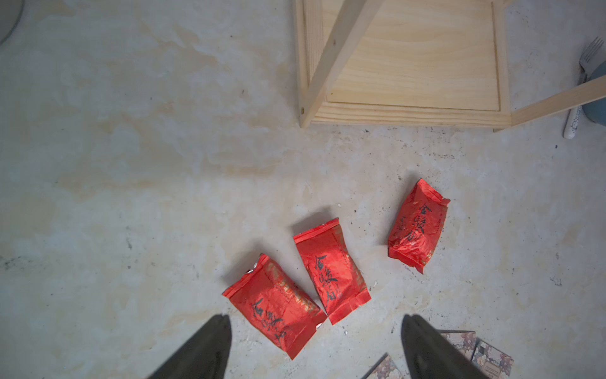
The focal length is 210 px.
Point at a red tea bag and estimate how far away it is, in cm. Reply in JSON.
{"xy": [278, 308], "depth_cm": 20.9}
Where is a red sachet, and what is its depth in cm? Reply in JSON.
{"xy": [335, 275], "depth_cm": 23.0}
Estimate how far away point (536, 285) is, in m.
0.334
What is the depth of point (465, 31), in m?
0.282
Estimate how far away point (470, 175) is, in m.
0.305
